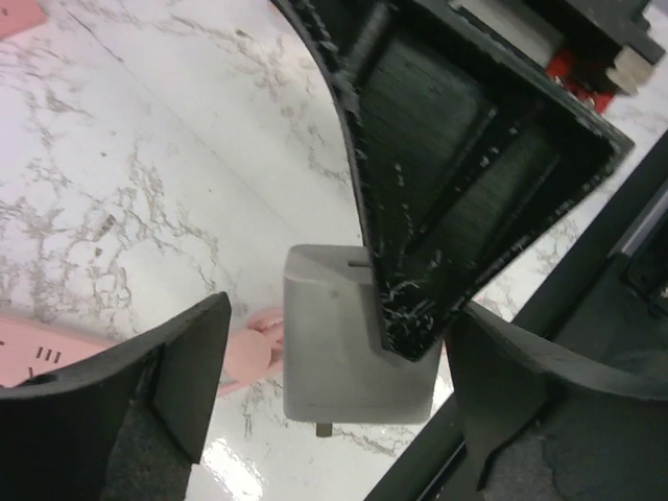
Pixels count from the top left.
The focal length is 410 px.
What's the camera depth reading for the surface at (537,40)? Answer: 9.2 cm
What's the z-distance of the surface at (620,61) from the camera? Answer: 8.4 cm
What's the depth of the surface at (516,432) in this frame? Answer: 8.8 cm
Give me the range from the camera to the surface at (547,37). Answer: 9.2 cm
